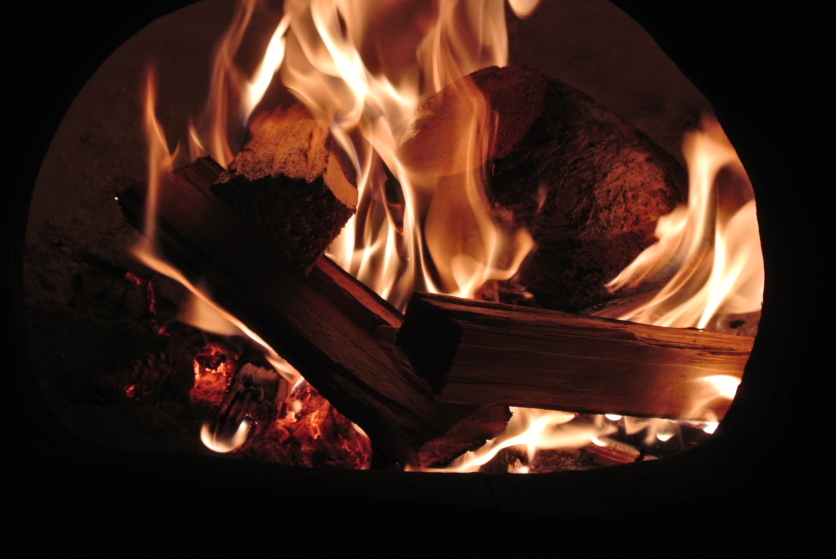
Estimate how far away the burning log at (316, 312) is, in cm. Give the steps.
Edges: (163, 179), (449, 430)
Actual size ≈ 24.2 cm
Size in pixels = √((449 - 163)² + (430 - 179)²) = 381 px
Focal length ≈ 1890 px
Distance = focal length · actual size / size in pixels = 1890 · 24.2 / 381 = 120.0 cm
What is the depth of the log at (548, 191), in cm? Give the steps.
Edges: (424, 104), (633, 260)
Actual size ≈ 19.0 cm
Size in pixels = √((633 - 424)² + (260 - 104)²) = 261 px
Distance = focal length · actual size / size in pixels = 1890 · 19.0 / 261 = 137.6 cm
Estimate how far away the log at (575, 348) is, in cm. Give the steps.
Edges: (397, 330), (741, 375)
Actual size ≈ 23.1 cm
Size in pixels = √((741 - 397)² + (375 - 330)²) = 347 px
Distance = focal length · actual size / size in pixels = 1890 · 23.1 / 347 = 125.8 cm
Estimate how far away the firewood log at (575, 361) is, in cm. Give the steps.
Edges: (400, 325), (743, 372)
Actual size ≈ 23.1 cm
Size in pixels = √((743 - 400)² + (372 - 325)²) = 346 px
Distance = focal length · actual size / size in pixels = 1890 · 23.1 / 346 = 126.2 cm
